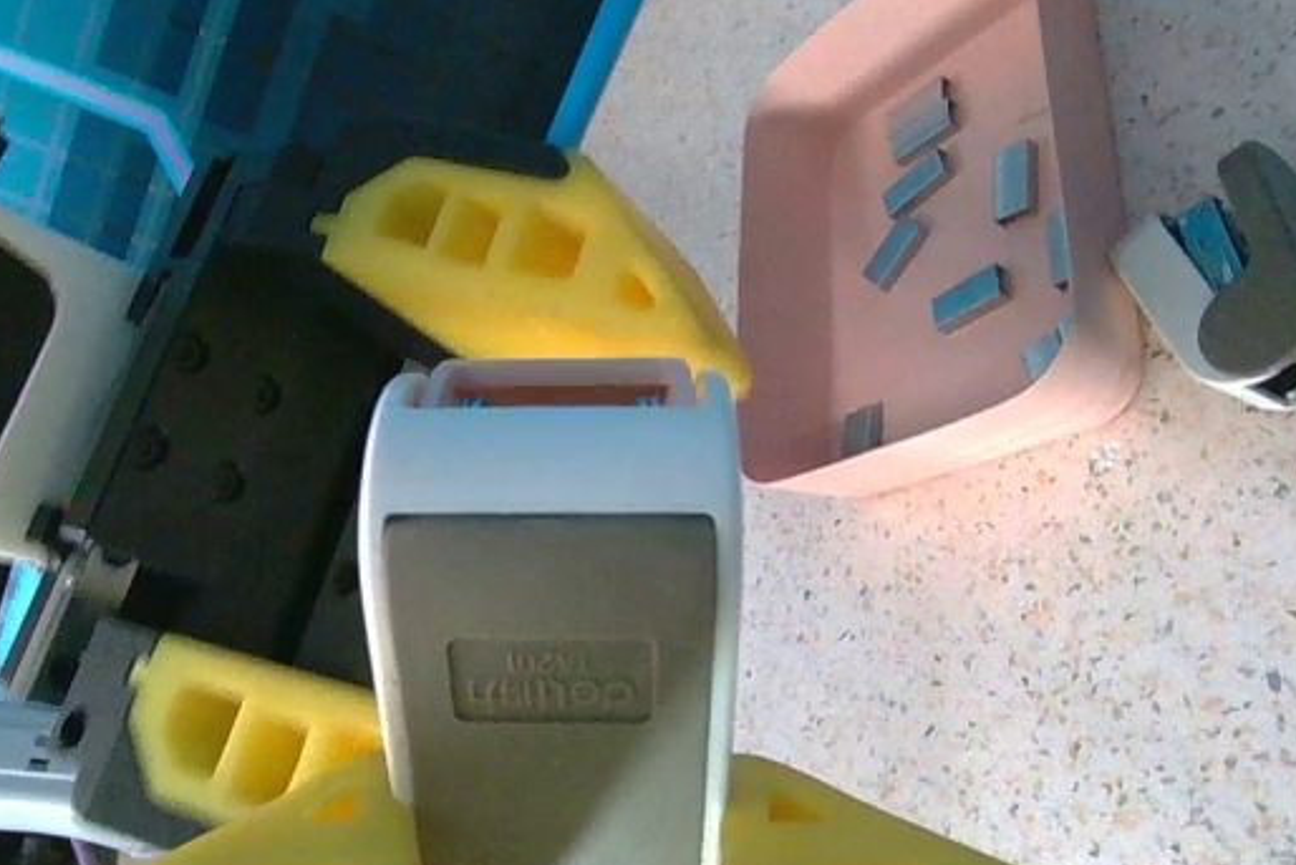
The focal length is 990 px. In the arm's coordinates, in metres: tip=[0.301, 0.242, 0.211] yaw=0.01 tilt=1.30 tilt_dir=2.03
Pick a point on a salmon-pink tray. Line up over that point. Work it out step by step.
Salmon-pink tray: pixel (833, 112)
Where the gripper would land: right of the image
Error right in the image ≈ -0.078 m
Error up in the image ≈ 0.319 m
Image right, in the arm's axes = (cos(yaw), sin(yaw)) = (cos(0.01), sin(0.01)) = (1.000, 0.010)
Image up, in the arm's axes = (-sin(yaw), cos(yaw)) = (-0.010, 1.000)
Move = error right × image right + error up × image up = -0.078 × (1.000, 0.010) + 0.319 × (-0.010, 1.000) = (-0.081, 0.318) m
New position = tip + move = (0.301, 0.242) + (-0.081, 0.318) = (0.220, 0.560) m
Distance to move = √((-0.081)² + 0.318²) = 0.328 m
Lined up to begin with (within 0.02 m)? 0.328 ≥ 0.02, so no
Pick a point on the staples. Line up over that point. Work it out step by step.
Staples: pixel (969, 296)
Where the gripper would land: right of the image
Error right in the image ≈ -0.050 m
Error up in the image ≈ 0.200 m
Image right, in the arm's axes = (cos(yaw), sin(yaw)) = (cos(0.01), sin(0.01)) = (1.000, 0.010)
Image up, in the arm's axes = (-sin(yaw), cos(yaw)) = (-0.010, 1.000)
Move = error right × image right + error up × image up = -0.050 × (1.000, 0.010) + 0.200 × (-0.010, 1.000) = (-0.052, 0.200) m
New position = tip + move = (0.301, 0.242) + (-0.052, 0.200) = (0.249, 0.442) m
Distance to move = √((-0.052)² + 0.200²) = 0.207 m
Lined up to begin with (within 0.02 m)? 0.207 ≥ 0.02, so no
